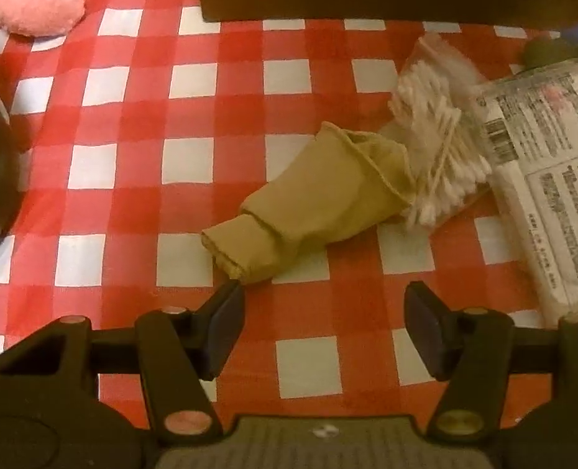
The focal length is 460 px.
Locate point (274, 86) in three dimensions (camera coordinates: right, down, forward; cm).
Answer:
(-0.9, -8.5, 25.9)

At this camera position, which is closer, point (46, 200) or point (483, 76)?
point (46, 200)

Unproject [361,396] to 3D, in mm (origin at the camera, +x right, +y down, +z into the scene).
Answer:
(31, 73, 199)

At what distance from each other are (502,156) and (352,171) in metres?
0.083

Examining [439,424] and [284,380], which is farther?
[284,380]

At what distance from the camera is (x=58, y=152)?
0.240 metres

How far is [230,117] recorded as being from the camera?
25.1cm

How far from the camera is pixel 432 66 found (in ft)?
0.801

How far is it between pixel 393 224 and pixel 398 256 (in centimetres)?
1.7

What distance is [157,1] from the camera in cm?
28.3

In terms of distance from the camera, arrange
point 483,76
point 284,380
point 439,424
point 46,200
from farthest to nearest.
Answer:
1. point 483,76
2. point 46,200
3. point 284,380
4. point 439,424

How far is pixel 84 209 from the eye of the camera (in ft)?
0.749

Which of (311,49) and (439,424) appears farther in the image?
(311,49)

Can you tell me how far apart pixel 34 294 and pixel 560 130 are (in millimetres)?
288

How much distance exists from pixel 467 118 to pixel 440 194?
4.8 cm

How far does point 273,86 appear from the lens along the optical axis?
0.259 meters

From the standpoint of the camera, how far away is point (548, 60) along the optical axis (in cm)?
24.5

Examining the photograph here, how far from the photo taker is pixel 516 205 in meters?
0.218

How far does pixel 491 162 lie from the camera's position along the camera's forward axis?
22.8 centimetres

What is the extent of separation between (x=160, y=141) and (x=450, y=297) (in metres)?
0.172

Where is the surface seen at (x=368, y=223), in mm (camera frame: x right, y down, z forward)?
(37, -5, 216)

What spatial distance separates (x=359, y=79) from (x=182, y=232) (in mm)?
137

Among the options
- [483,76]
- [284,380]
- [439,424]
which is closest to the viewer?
[439,424]
